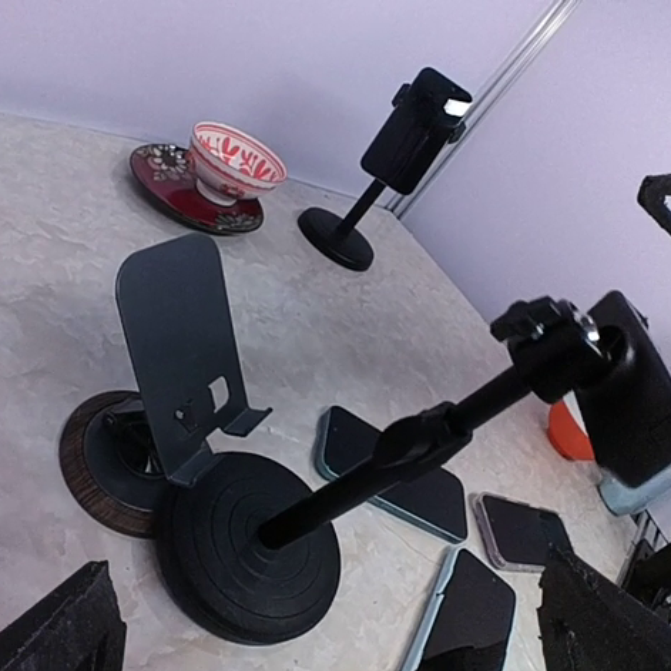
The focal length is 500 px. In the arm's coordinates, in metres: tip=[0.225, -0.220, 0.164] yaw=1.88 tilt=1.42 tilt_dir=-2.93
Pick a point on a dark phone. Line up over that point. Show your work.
Dark phone: at (428, 502)
Going straight down, the gripper lands: below the image
Error right in the image ≈ 0.196 m
Error up in the image ≈ 0.185 m
Image right, in the arm's axes = (cos(yaw), sin(yaw)) = (cos(1.88), sin(1.88)) = (-0.304, 0.953)
Image up, in the arm's axes = (-sin(yaw), cos(yaw)) = (-0.953, -0.304)
Move = error right × image right + error up × image up = 0.196 × (-0.304, 0.953) + 0.185 × (-0.953, -0.304) = (-0.236, 0.131) m
Target = tip + move = (0.225, -0.220) + (-0.236, 0.131) = (-0.011, -0.089) m
Length of the move = √((-0.236)² + 0.131²) = 0.270 m
Lined up already (within 0.02 m)? 0.270 ≥ 0.02, so no
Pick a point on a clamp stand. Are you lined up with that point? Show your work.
Clamp stand: at (130, 445)
Going straight down, the gripper lands: below the image
Error right in the image ≈ -0.033 m
Error up in the image ≈ 0.128 m
Image right, in the arm's axes = (cos(yaw), sin(yaw)) = (cos(1.88), sin(1.88)) = (-0.304, 0.953)
Image up, in the arm's axes = (-sin(yaw), cos(yaw)) = (-0.953, -0.304)
Move = error right × image right + error up × image up = -0.033 × (-0.304, 0.953) + 0.128 × (-0.953, -0.304) = (-0.112, -0.070) m
Target = tip + move = (0.225, -0.220) + (-0.112, -0.070) = (0.113, -0.290) m
Length of the move = √((-0.112)² + (-0.070)²) = 0.132 m
Lined up (within 0.02 m)? 0.132 ≥ 0.02, so no
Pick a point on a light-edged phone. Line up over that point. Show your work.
Light-edged phone: at (459, 644)
Going straight down, the gripper lands: below the image
Error right in the image ≈ 0.203 m
Error up in the image ≈ 0.064 m
Image right, in the arm's axes = (cos(yaw), sin(yaw)) = (cos(1.88), sin(1.88)) = (-0.304, 0.953)
Image up, in the arm's axes = (-sin(yaw), cos(yaw)) = (-0.953, -0.304)
Move = error right × image right + error up × image up = 0.203 × (-0.304, 0.953) + 0.064 × (-0.953, -0.304) = (-0.123, 0.174) m
Target = tip + move = (0.225, -0.220) + (-0.123, 0.174) = (0.102, -0.046) m
Length of the move = √((-0.123)² + 0.174²) = 0.213 m
Lined up already (within 0.02 m)? 0.213 ≥ 0.02, so no
